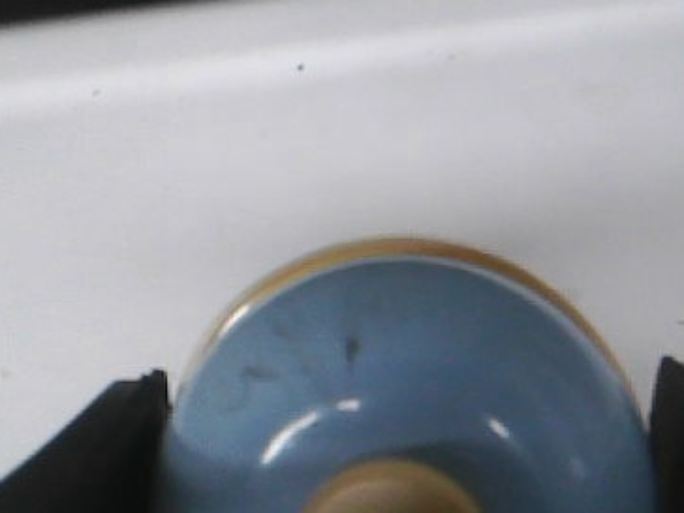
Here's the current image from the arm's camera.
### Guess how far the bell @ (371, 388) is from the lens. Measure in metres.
0.090

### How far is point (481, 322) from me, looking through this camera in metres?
0.094

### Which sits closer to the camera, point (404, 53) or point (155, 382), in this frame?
point (155, 382)

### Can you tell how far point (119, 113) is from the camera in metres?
0.228

